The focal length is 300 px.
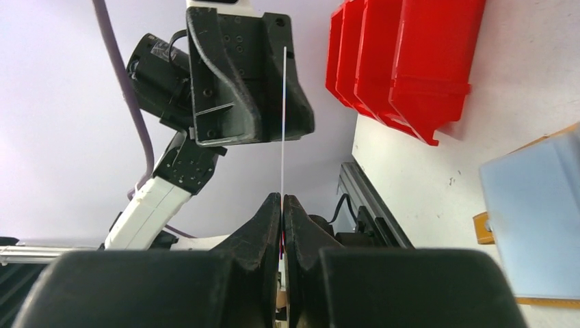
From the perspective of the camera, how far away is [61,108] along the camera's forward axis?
0.634 metres

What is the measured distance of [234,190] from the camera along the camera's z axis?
2.487 ft

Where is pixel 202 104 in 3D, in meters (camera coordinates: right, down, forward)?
(-0.062, -0.043, 0.216)

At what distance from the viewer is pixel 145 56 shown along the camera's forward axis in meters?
0.277

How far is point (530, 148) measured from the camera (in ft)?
0.644

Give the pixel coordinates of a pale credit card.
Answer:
(283, 136)

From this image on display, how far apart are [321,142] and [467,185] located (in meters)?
0.452

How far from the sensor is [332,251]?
1.34 inches

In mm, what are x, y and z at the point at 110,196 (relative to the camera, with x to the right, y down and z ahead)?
(-438, 82, 728)

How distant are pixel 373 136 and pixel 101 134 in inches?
23.17

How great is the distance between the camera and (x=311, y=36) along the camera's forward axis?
620mm

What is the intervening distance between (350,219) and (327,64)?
33.1 centimetres

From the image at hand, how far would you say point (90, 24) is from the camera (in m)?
0.578

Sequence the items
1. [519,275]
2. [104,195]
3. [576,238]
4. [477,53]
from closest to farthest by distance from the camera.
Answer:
[576,238]
[519,275]
[477,53]
[104,195]

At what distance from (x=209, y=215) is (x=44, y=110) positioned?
434mm

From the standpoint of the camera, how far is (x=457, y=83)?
0.906ft

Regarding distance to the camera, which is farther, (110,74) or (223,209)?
(223,209)

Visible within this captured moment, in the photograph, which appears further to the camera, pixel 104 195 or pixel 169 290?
pixel 104 195
